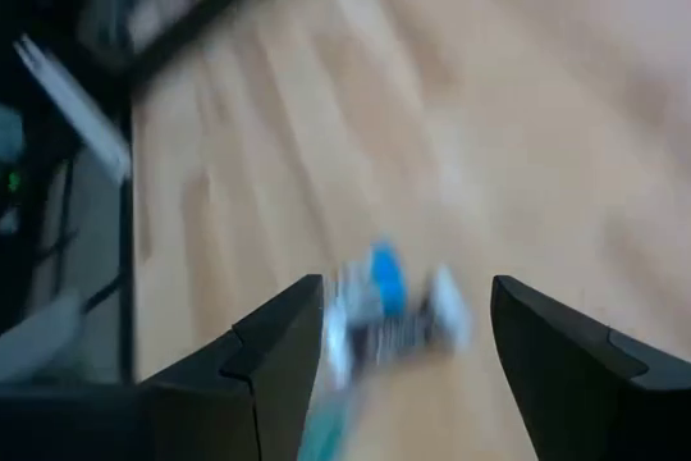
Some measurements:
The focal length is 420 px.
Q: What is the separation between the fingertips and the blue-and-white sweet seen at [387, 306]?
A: 12.2 centimetres
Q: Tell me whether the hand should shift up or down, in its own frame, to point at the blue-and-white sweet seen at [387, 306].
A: down
